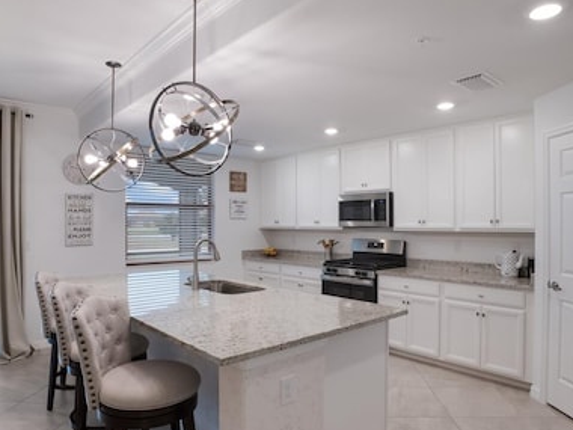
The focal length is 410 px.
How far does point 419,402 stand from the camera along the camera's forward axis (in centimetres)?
318

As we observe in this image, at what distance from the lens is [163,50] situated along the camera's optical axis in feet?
9.29

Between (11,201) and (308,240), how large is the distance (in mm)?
3711

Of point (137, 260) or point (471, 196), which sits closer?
point (471, 196)

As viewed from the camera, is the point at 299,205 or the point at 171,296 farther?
the point at 299,205

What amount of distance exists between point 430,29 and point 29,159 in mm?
4102

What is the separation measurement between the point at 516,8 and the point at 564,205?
1.65 m

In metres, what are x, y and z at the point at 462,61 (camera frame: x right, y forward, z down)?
(1.06, 2.50, -0.93)

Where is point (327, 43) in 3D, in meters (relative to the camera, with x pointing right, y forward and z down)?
(0.23, 2.25, -0.93)

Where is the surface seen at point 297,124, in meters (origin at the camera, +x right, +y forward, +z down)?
(0.11, 4.16, -0.91)

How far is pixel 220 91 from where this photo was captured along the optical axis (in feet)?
10.0

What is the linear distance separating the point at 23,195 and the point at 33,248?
0.56 metres

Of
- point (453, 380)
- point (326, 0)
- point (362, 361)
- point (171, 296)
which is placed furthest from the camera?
point (453, 380)

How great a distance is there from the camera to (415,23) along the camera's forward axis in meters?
2.04

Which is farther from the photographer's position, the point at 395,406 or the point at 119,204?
the point at 119,204

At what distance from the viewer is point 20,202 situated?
4180mm

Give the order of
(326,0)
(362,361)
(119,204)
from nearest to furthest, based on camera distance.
1. (326,0)
2. (362,361)
3. (119,204)

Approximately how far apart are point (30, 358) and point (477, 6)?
15.4 ft

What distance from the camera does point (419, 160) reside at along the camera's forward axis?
14.5ft

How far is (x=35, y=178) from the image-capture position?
4.36 m

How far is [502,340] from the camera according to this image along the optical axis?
11.5 feet

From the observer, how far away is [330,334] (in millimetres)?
1873

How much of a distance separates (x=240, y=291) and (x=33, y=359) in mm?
2420
